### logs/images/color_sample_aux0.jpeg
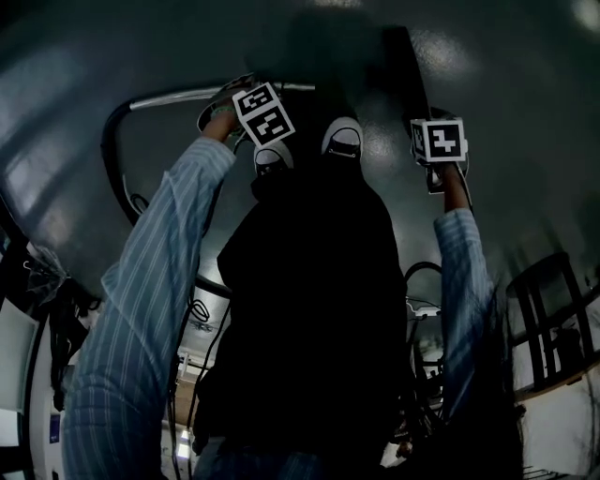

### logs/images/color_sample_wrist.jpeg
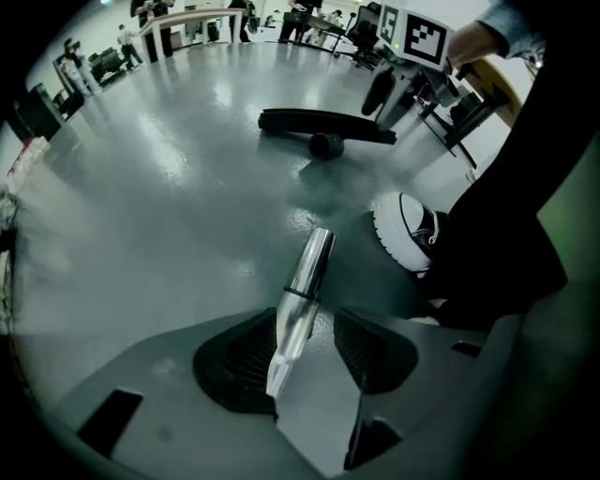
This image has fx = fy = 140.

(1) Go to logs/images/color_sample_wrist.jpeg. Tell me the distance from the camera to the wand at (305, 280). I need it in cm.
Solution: 16.2
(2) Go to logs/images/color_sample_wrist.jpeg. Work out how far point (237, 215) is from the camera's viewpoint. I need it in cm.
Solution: 19.1
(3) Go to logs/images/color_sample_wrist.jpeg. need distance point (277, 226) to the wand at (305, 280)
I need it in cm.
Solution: 8.6
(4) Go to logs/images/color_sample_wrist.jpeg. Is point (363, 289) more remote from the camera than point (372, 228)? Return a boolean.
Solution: false
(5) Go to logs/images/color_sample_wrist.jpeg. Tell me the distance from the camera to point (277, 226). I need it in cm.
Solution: 20.0
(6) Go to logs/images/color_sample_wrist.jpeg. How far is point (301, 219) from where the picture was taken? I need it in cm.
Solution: 20.6
